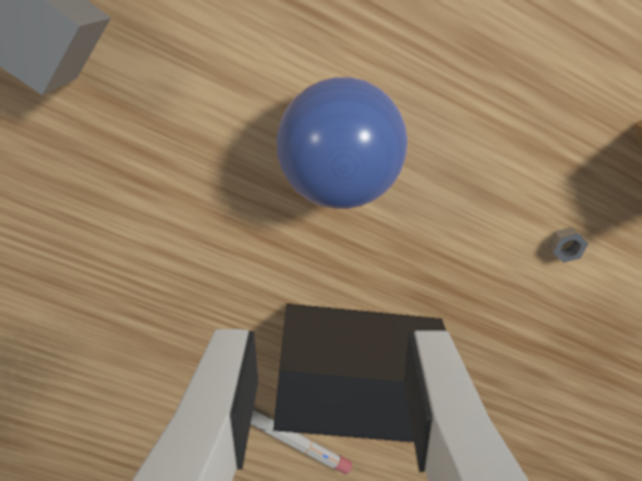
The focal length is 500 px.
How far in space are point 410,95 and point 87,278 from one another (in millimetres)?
204

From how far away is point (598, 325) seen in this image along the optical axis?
0.30m

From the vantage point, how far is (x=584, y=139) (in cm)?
24.8

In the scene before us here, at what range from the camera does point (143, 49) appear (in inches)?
8.99

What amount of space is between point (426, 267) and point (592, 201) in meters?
0.09

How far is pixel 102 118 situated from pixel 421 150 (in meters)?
0.16

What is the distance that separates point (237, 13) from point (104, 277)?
0.535 ft

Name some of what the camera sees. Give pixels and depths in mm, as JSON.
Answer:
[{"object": "pencil", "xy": [302, 444], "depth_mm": 342}, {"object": "ball", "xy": [341, 143], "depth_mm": 192}, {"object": "block", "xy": [48, 39], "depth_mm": 195}, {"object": "nut", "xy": [571, 251], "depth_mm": 274}]

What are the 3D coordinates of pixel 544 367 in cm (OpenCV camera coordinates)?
(14.2, 8.1, 32.0)

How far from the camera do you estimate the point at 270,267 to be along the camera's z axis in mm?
284

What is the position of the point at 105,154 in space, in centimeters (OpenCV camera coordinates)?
(-10.8, -4.3, 25.2)

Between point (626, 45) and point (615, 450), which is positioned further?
point (615, 450)

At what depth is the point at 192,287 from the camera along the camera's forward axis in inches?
11.45

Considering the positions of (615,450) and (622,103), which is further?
(615,450)

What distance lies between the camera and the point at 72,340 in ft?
1.02

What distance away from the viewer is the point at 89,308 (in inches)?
11.74

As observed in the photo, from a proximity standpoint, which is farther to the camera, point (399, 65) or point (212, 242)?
point (212, 242)

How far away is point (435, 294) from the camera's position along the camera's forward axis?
0.962ft
